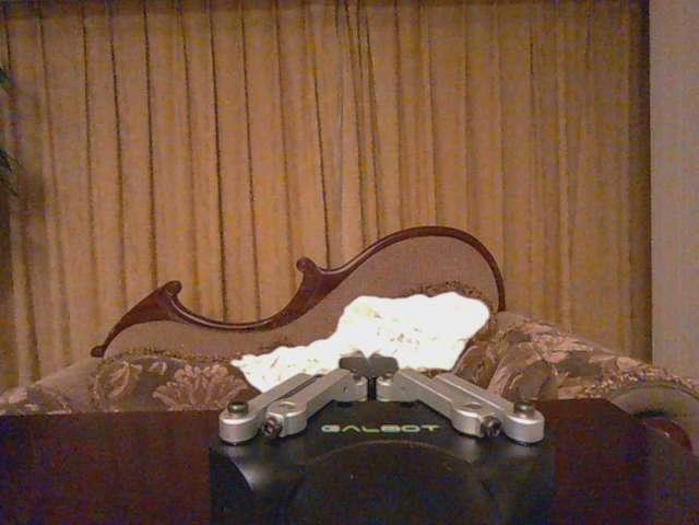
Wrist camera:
depth of the surface at [194, 275]: 2.31 metres
Euclidean distance the surface at [553, 346] to the tabletop at [98, 458]: 1.13 metres
closest between the surface at [96, 377] and the tabletop at [98, 458]: The tabletop at [98, 458]
viewer distance to the surface at [500, 334]: 1.45 metres
